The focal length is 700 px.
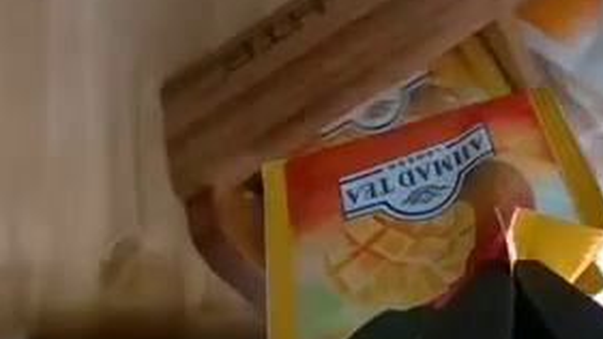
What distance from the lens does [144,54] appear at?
0.19 m

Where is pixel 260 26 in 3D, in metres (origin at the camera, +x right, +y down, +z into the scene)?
(-0.010, -0.038, 0.192)

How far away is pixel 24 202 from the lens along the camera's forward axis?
0.684 feet

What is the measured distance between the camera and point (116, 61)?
191 millimetres

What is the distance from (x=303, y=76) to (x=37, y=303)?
4.50 inches

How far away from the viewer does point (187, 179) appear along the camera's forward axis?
0.17 metres

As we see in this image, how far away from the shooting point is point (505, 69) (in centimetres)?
16.8

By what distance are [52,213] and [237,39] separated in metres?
0.07

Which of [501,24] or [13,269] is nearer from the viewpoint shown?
[501,24]

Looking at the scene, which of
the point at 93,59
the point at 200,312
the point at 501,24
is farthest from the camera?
the point at 200,312

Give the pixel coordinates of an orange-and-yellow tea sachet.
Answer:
(398, 243)

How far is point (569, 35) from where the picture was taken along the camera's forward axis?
172 mm

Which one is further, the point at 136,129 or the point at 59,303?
the point at 59,303

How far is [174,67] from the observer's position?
0.20 m

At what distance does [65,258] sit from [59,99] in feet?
0.17

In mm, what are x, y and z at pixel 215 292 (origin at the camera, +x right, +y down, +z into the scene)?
(-27, 41, 242)

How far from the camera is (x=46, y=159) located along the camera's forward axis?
0.664 ft

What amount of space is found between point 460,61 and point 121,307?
0.14 meters
